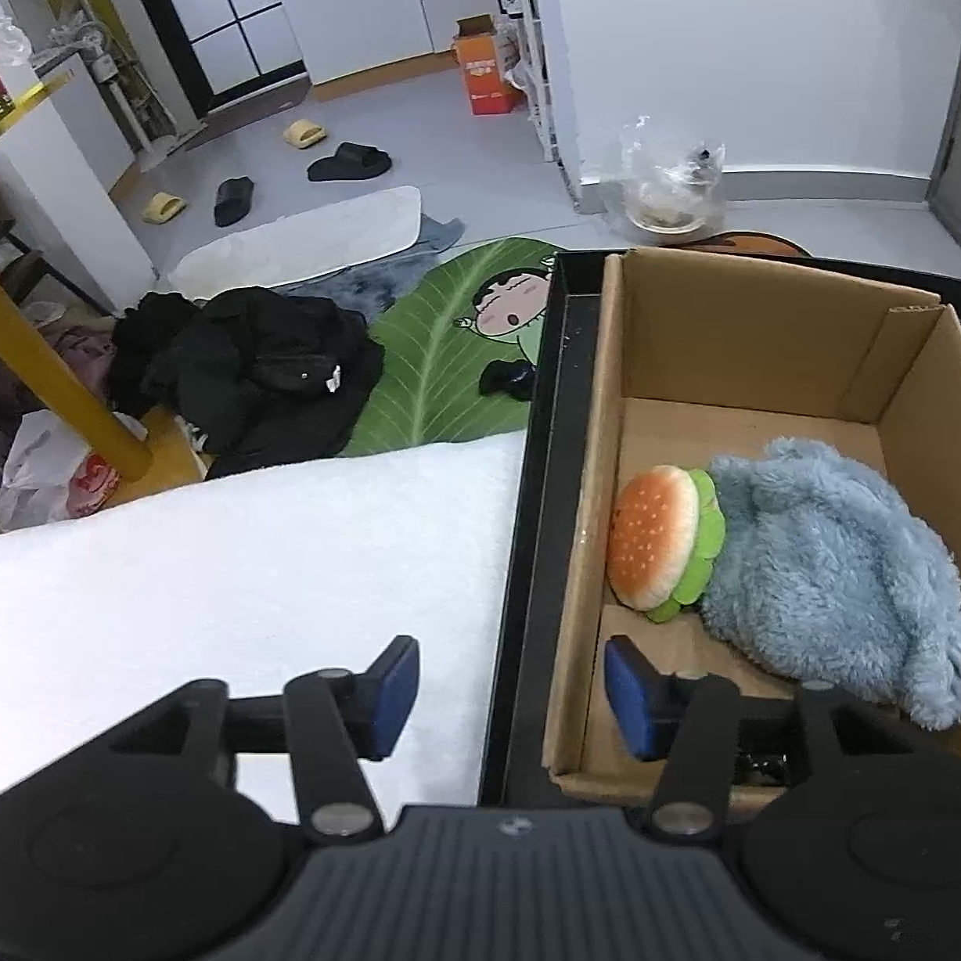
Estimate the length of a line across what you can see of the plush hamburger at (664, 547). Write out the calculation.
Physical span ≈ 6.1 cm
Endpoints: (655, 621), (676, 467)
Apparent span = √((676 − 655)² + (621 − 467)²) = 155 px
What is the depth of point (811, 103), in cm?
83.8
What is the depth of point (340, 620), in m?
0.263
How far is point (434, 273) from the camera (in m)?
1.044
